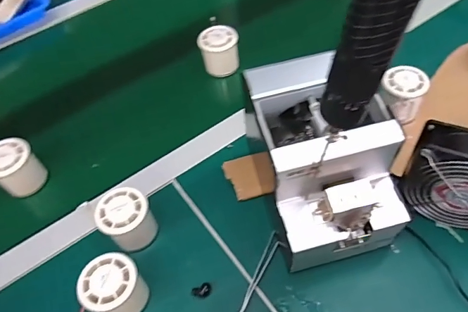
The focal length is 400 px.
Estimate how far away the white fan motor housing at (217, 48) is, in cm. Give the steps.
Opposite edges: (217, 24), (217, 78)
Physical size: about 8.6 cm
Apparent size = 78 - 24 = 54 px
Depth = focal length * physical size / apparent size = 400 * 8.6 / 54 = 63.7 cm
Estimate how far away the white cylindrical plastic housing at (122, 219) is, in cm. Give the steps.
Opposite edges: (103, 195), (151, 243)
Physical size: about 8.0 cm
Apparent size = sqrt((151 - 103)^2 + (243 - 195)^2) = 68 px
Depth = focal length * physical size / apparent size = 400 * 8.0 / 68 = 47.1 cm
